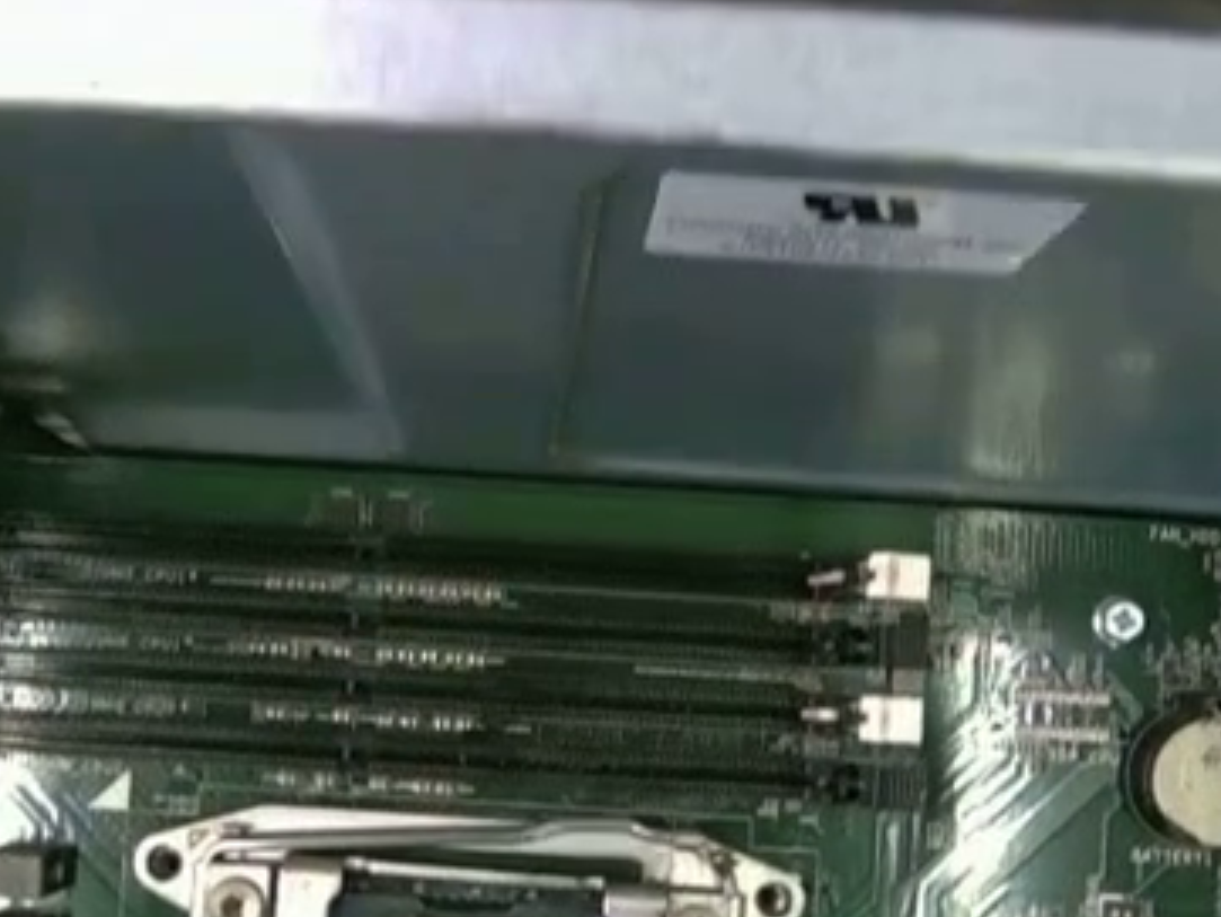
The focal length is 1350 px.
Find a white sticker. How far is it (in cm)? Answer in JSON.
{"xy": [711, 214], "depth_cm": 10.0}
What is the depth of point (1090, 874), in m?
0.209
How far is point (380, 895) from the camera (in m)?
0.203
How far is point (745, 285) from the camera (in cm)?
11.7
